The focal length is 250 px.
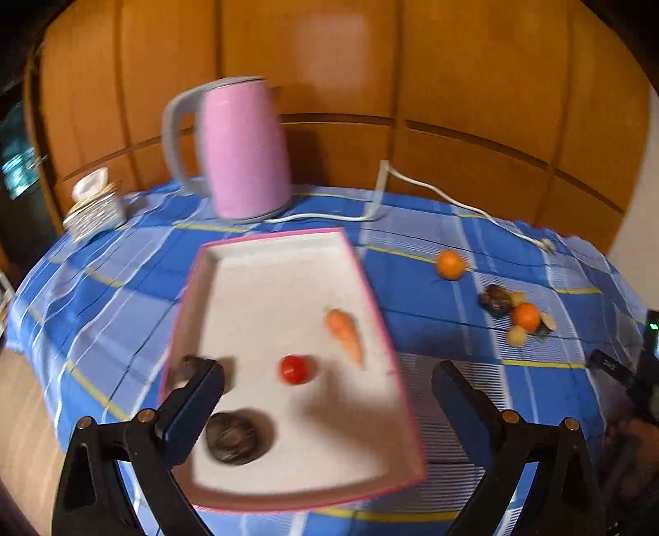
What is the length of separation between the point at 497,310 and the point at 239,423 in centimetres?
29.8

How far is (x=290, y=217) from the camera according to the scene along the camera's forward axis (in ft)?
1.298

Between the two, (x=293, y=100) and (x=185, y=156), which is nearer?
(x=293, y=100)

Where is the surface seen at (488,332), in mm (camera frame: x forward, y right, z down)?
(250, 188, 52)

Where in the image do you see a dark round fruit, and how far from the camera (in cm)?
[495, 300], 26.1 cm

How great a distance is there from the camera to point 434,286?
0.302 meters

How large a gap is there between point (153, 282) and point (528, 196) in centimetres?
76.0

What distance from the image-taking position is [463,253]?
0.359 m

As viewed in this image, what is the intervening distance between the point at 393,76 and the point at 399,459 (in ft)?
1.859

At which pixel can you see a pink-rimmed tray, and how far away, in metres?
[288,295], 0.280 metres

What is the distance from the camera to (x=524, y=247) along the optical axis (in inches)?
13.98

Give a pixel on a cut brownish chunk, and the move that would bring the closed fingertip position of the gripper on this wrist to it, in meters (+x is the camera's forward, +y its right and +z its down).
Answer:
(185, 369), offset (0.041, -0.112, 0.030)

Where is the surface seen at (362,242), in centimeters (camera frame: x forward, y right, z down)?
(35.9, 5.1, -6.4)

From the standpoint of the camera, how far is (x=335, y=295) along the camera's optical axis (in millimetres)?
280

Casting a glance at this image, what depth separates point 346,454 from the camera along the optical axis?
159 millimetres

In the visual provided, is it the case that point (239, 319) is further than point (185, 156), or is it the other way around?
point (185, 156)

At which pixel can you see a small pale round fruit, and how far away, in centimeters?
[516,336], 22.4 centimeters

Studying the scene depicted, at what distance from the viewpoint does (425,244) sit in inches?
14.46

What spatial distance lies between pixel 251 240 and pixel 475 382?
312mm

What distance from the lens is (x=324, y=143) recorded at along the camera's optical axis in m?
0.470

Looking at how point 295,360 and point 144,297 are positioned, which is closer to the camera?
point 295,360
